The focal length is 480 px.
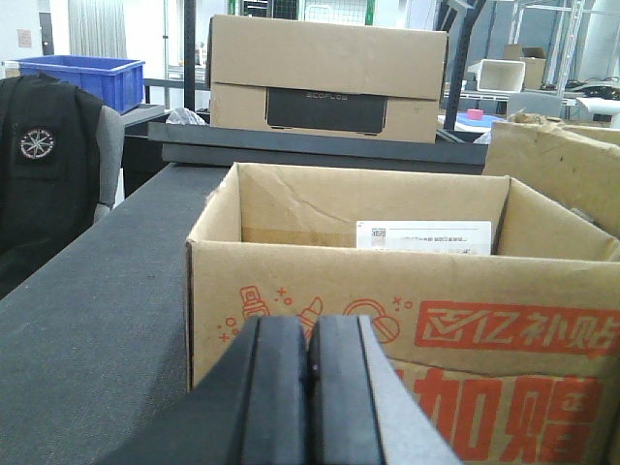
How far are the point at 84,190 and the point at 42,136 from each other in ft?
0.438

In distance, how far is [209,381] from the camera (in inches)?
3.16

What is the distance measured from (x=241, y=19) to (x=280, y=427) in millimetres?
936

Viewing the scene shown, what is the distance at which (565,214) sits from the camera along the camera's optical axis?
0.297 metres

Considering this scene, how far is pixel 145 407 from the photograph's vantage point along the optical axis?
1.082 feet

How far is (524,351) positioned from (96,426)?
259 millimetres

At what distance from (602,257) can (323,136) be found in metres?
0.709

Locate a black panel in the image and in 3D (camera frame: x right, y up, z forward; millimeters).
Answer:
(325, 111), at (55, 204, 973)

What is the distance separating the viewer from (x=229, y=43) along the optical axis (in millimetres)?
903

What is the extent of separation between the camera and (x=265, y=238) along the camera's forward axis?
0.363m

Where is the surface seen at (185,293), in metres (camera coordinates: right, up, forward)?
(-0.054, -0.039, 0.228)

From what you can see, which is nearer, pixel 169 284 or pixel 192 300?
pixel 192 300

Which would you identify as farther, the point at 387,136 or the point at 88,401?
the point at 387,136

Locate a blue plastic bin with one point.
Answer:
[82, 78]

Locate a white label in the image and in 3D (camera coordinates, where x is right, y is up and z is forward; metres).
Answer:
[423, 237], at (0.093, -0.019, 0.357)

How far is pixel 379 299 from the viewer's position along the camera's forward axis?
0.710 ft

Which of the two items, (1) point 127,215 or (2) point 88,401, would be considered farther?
(1) point 127,215

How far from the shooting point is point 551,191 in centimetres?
32.7

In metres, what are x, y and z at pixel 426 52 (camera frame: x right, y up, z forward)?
(0.247, 0.308, 0.930)

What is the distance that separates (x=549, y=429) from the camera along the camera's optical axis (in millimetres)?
239
